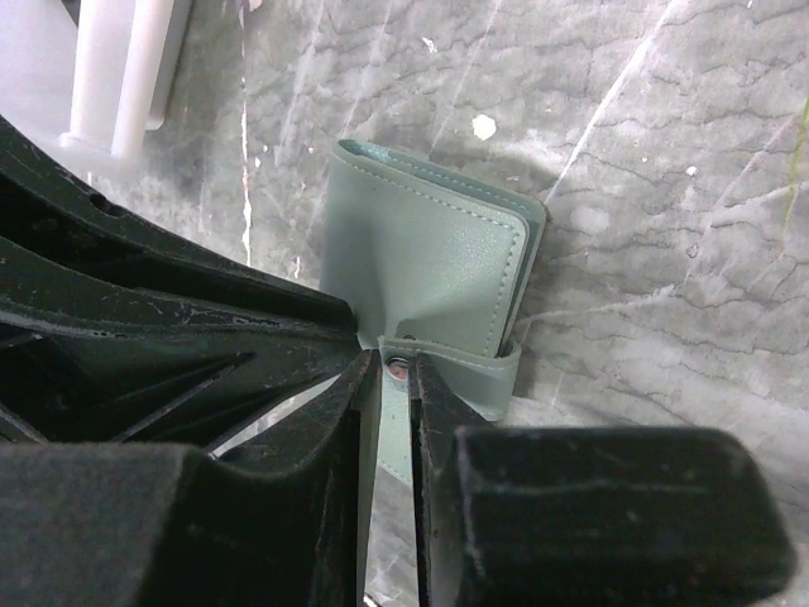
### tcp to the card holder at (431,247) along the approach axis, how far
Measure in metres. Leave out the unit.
0.019

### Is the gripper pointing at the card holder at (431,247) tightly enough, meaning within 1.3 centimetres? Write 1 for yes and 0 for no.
0

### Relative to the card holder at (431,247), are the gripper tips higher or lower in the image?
lower

